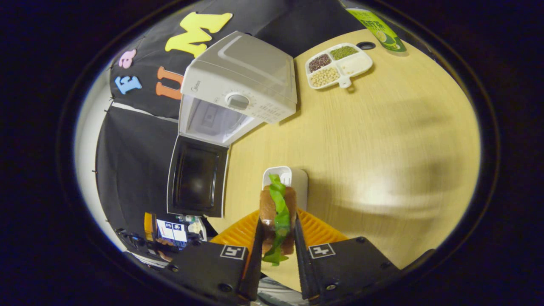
Along the viewing direction, how far away is point (367,227)? A rough figure will do. Answer: 12 cm
Along the viewing direction, how far away is point (207,92)? A rough figure will do. Answer: 19 cm
Along the viewing direction, how far away is point (355,230)? A rough figure will do. Answer: 13 cm
Along the viewing direction, how far away is point (294,161)? A rough figure will do. Answer: 26 cm
Along the viewing direction, how far away is point (312,251)? A rough figure will do. Answer: 6 cm
